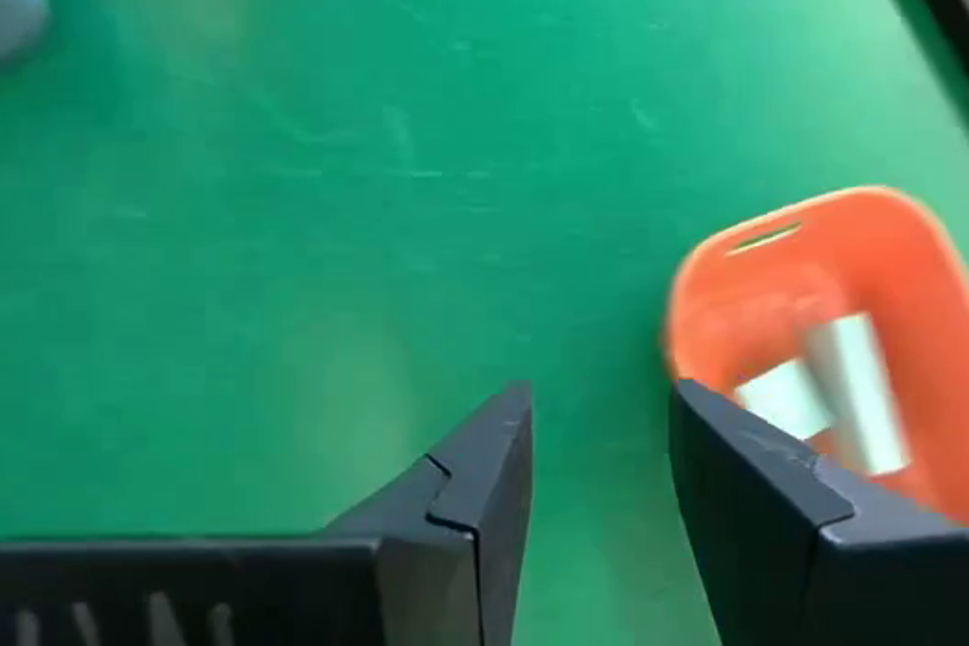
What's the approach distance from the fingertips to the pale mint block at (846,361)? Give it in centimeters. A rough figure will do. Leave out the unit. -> 12
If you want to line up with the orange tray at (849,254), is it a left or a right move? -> right
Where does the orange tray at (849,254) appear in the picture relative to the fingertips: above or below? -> above
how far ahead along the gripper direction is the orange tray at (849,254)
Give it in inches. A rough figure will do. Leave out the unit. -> 5
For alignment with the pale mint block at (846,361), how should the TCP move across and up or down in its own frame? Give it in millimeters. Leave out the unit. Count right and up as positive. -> +101, -45
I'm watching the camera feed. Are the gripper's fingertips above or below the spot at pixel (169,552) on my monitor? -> above
